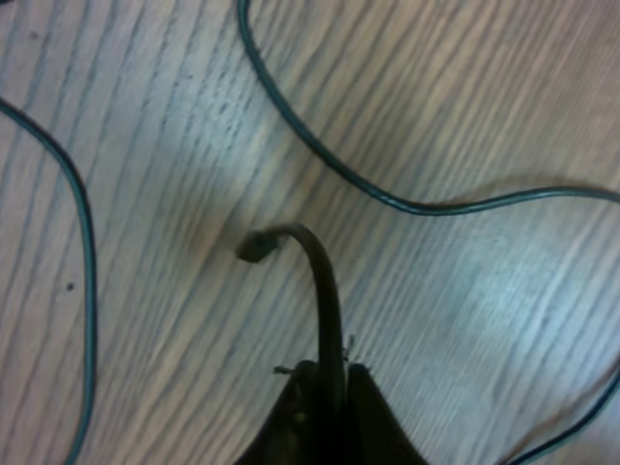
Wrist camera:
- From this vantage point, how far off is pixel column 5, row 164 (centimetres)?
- Somewhere near 18.0 cm.
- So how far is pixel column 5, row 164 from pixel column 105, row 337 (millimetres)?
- Close to 84 mm.
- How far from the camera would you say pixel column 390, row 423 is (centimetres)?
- Somewhere near 6.5 cm.
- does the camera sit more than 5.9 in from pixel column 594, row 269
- yes
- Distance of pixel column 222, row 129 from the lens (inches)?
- The depth is 7.2 in.
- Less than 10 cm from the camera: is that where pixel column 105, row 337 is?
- no
